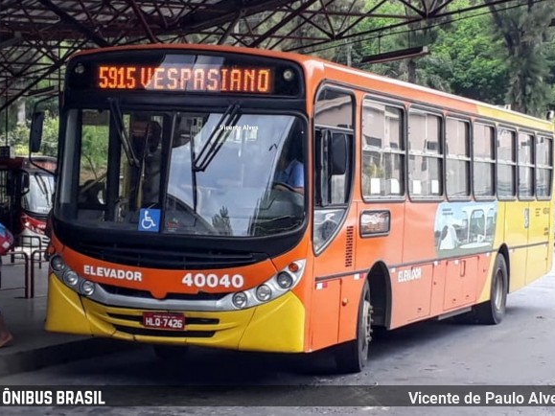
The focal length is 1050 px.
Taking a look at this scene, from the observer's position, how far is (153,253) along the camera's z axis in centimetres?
905

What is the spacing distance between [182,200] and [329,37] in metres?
16.1

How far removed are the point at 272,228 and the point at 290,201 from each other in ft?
0.95

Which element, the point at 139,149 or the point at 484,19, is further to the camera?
the point at 484,19

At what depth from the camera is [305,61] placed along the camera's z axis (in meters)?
9.31

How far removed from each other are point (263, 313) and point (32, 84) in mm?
24640

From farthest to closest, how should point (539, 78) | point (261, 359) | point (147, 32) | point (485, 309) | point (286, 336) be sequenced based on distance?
point (539, 78)
point (147, 32)
point (485, 309)
point (261, 359)
point (286, 336)

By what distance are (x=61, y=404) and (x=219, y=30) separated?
726 inches

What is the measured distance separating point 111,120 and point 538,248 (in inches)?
402

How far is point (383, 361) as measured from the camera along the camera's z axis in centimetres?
1175

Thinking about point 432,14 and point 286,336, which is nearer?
point 286,336

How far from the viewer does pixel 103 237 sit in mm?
9234

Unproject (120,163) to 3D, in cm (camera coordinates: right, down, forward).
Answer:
(-140, -40, 936)

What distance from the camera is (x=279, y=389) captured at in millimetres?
9844

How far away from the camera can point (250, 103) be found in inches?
362

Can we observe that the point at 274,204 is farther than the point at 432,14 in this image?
No

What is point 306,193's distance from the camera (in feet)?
29.9

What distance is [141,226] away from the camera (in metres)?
9.14

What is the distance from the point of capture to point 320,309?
9426 millimetres

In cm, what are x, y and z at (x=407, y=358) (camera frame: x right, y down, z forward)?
(149, 172, 1200)

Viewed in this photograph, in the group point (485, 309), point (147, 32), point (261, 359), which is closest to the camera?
point (261, 359)

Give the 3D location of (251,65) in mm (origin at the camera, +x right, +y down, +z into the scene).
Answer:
(-230, -1262, 9311)

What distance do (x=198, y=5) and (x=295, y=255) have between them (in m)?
13.9
